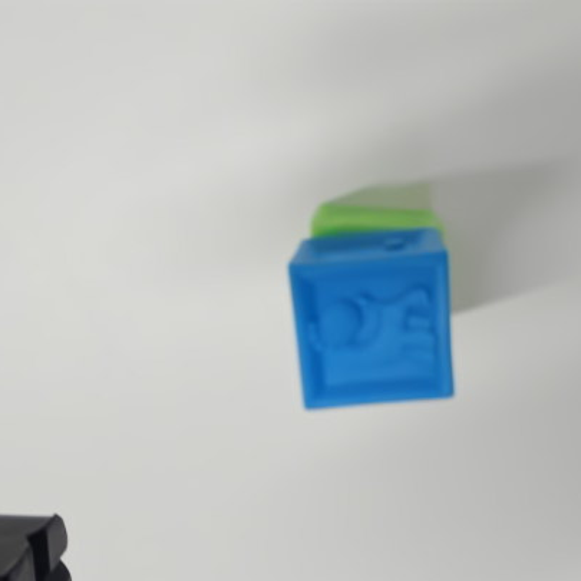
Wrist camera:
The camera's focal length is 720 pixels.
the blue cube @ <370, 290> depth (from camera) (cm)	24.7
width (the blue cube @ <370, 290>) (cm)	5.3
